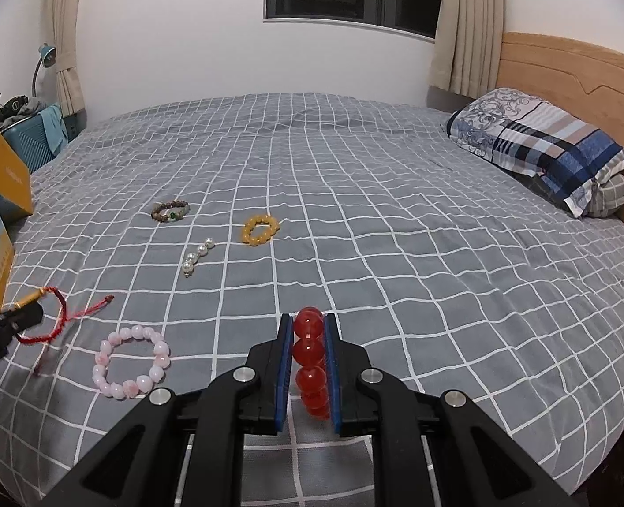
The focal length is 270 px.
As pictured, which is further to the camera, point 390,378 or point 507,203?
point 507,203

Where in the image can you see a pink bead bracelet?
(132, 368)

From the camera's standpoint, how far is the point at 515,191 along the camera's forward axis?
1.608ft

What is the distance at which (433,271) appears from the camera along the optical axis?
0.890ft

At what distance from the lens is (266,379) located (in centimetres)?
7.8

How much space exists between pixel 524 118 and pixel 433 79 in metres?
0.564

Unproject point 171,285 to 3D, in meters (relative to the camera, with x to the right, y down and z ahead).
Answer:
(-0.135, 0.031, 0.236)

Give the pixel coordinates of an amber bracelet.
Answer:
(259,230)

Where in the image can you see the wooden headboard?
[577, 80]

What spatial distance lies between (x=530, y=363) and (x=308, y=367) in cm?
20.5

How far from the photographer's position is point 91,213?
34.3 cm

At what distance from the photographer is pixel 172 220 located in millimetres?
325

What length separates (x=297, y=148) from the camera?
0.643 metres

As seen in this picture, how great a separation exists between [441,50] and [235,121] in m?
0.940

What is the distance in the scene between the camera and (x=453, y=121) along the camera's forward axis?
0.823m

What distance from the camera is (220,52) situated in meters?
0.883

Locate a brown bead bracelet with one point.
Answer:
(169, 210)

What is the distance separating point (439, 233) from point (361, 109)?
0.811 metres

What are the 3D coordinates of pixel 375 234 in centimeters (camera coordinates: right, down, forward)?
(7.6, -2.3, 31.8)

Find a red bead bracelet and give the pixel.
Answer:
(310, 359)

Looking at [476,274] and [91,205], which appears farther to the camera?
[91,205]

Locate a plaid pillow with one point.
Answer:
[546,154]

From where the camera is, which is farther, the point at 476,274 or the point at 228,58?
the point at 228,58
